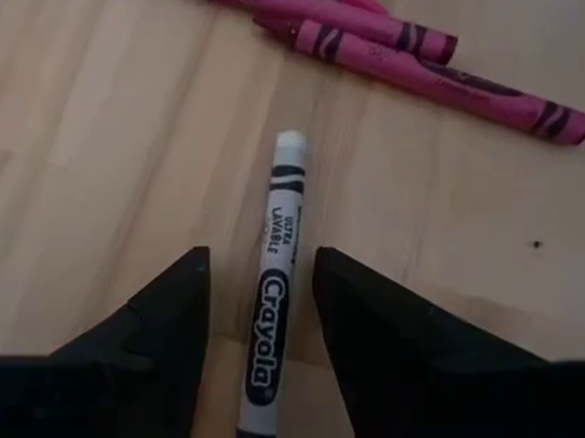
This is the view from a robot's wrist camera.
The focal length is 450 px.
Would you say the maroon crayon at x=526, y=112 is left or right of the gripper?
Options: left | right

right

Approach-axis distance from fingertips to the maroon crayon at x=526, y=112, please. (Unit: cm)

1.7cm

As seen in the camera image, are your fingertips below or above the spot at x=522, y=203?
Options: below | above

below

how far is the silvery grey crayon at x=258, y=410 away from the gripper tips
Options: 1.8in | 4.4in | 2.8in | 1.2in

1.2in

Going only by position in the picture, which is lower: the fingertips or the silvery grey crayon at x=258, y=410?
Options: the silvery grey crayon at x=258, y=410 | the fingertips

the silvery grey crayon at x=258, y=410

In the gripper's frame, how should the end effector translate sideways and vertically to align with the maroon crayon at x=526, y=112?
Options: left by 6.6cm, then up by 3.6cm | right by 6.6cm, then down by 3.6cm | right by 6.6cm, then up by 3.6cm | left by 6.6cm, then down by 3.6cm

right by 6.6cm, then up by 3.6cm

